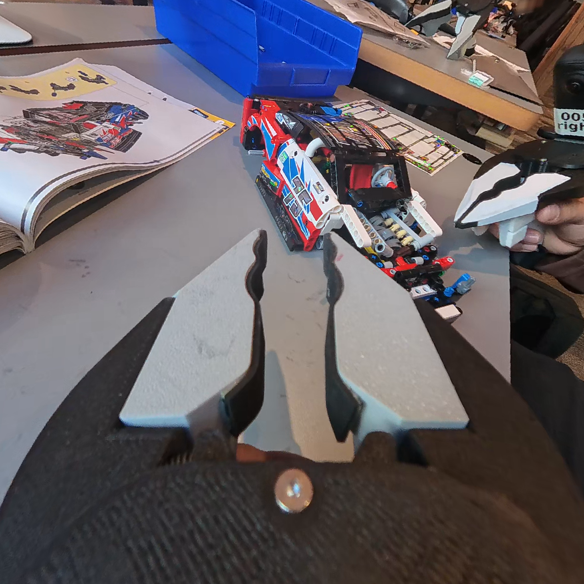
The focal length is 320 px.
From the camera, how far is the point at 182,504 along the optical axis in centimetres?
5.2

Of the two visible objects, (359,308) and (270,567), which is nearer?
(270,567)

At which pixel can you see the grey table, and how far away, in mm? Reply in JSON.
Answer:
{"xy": [120, 275], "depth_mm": 205}

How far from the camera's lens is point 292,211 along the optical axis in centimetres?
26.3

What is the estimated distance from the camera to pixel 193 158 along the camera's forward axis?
30.7 cm

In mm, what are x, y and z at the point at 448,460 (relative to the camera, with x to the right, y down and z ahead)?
(28, 29, 60)

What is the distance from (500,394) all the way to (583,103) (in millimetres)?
346

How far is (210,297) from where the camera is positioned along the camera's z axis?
0.310ft

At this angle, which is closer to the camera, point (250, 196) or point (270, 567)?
point (270, 567)

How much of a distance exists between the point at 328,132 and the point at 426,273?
0.138m

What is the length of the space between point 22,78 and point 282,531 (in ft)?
1.495

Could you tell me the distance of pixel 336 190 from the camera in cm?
23.6

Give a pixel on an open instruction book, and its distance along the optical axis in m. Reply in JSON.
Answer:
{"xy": [16, 146], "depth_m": 0.200}

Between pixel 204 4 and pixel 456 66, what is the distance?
480 millimetres

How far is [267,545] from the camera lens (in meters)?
0.048

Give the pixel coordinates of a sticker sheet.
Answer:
(403, 138)

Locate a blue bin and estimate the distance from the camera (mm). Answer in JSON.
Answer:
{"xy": [245, 21], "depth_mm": 363}

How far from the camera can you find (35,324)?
174 mm

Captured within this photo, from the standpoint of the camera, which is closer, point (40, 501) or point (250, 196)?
point (40, 501)

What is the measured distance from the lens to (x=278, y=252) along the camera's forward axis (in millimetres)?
255

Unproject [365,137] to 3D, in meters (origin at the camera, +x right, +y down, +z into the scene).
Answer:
(0.064, -0.135, 0.266)
